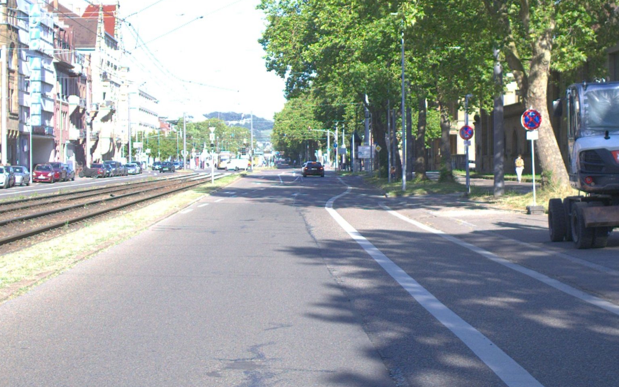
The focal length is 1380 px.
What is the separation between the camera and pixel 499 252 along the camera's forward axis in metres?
24.2

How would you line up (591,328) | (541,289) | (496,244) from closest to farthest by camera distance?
1. (591,328)
2. (541,289)
3. (496,244)

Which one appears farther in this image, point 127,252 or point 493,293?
point 127,252

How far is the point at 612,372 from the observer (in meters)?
10.4

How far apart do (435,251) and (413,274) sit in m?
5.26

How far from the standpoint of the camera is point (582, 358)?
11025 mm

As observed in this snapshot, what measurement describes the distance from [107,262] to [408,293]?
17.6 feet

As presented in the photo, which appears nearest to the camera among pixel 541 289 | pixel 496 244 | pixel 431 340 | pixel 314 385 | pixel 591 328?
pixel 314 385

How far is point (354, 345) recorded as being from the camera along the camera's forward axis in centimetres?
1150

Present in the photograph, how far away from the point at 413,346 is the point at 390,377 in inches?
66.2

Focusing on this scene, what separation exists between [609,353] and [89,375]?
172 inches

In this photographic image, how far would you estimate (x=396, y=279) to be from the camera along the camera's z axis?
18.1 meters

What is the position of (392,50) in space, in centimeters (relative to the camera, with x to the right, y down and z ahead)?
(420, -719, 6944)

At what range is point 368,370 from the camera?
10080 millimetres

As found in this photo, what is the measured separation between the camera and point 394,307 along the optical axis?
1466 cm

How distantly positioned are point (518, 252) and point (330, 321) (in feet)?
37.5

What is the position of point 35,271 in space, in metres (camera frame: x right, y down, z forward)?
(-3.47, 0.99, 17.41)

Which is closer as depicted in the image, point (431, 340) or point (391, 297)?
point (431, 340)

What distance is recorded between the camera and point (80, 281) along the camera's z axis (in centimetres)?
1662

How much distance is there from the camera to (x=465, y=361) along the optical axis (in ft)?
34.8

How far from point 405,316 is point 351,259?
787 centimetres

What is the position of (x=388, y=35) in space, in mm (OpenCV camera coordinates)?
(3991, -7883, 69267)

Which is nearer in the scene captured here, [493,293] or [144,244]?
[493,293]
